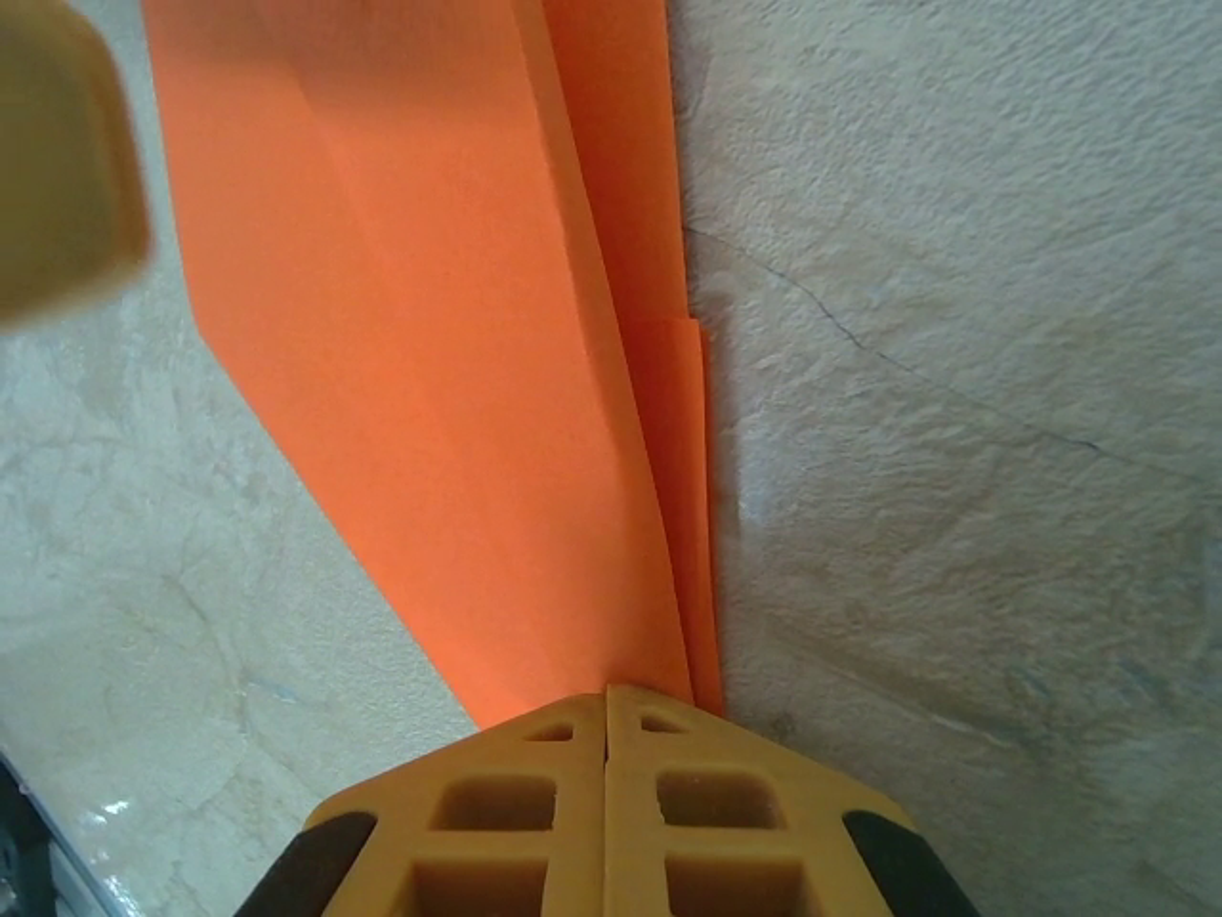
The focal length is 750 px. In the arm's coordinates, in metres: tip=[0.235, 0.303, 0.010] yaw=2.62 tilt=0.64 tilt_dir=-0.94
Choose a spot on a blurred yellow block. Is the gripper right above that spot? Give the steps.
Blurred yellow block: at (58, 172)
Going straight down, the gripper lands at: (618, 720)
Error right in the image ≈ -0.002 m
Error up in the image ≈ 0.060 m
Image right, in the arm's axes = (cos(yaw), sin(yaw)) = (cos(2.62), sin(2.62)) = (-0.867, 0.498)
Image up, in the arm's axes = (-sin(yaw), cos(yaw)) = (-0.498, -0.867)
Move = error right * image right + error up * image up = -0.002 * (-0.867, 0.498) + 0.060 * (-0.498, -0.867) = (-0.028, -0.053) m
Goal = tip + move = (0.235, 0.303) + (-0.028, -0.053) = (0.207, 0.250) m
Distance to move = sqrt((-0.028)^2 + (-0.053)^2) = 0.060 m
Lined up (within 0.02 m)? 0.060 >= 0.02, so no
